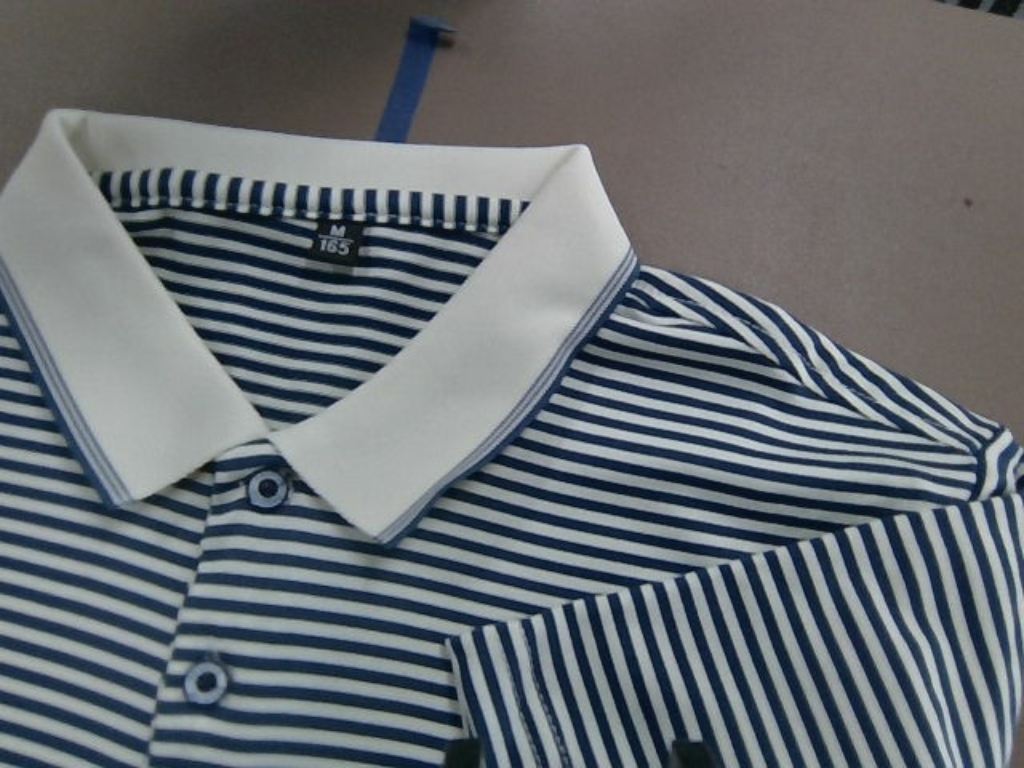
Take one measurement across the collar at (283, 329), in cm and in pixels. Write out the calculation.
Physical size: about 16.0 cm
Opposite edges: (11, 311), (572, 350)
Size in pixels = sqrt((572 - 11)^2 + (350 - 311)^2) = 562 px
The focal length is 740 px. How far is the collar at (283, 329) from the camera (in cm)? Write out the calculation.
Depth = focal length * physical size / size in pixels = 740 * 16.0 / 562 = 21.1 cm
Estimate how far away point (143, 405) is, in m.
0.204
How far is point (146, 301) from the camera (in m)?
0.211
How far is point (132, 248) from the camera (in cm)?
21.3
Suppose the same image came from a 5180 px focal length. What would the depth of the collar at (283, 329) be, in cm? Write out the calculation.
Depth = focal length * physical size / size in pixels = 5180 * 16.0 / 562 = 147.5 cm
